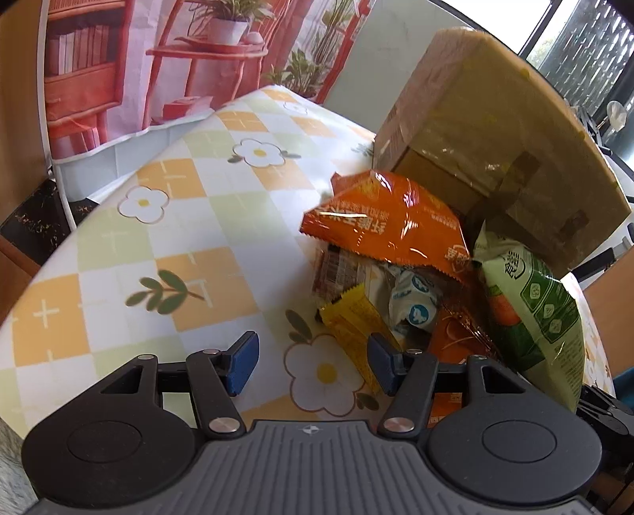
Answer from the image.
Prompt: Which is nearest the camera out of pixel (116, 397) and pixel (514, 329)?
Response: Weighing pixel (116, 397) against pixel (514, 329) for camera distance, the nearer is pixel (116, 397).

Prompt: Tell me which of pixel (247, 363) and pixel (513, 296) is more distant from the lens.
Response: Of the pair pixel (247, 363) and pixel (513, 296), the one farther out is pixel (513, 296).

Prompt: Work out how far pixel (322, 393) is from the camera's viewpoint. Roughly is fine.
Response: In this image, the depth of pixel (322, 393) is roughly 169 mm.

